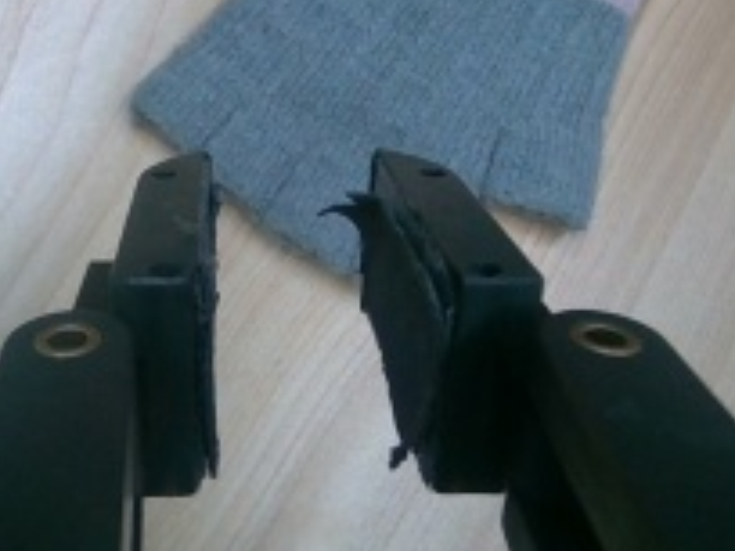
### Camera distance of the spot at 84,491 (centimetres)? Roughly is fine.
about 6 cm

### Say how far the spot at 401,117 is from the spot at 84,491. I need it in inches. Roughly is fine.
about 7 in

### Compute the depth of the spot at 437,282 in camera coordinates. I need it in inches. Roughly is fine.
about 3 in

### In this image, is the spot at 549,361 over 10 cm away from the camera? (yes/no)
no

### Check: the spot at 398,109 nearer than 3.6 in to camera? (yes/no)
no

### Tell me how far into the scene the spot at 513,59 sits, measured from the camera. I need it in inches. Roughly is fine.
about 9 in

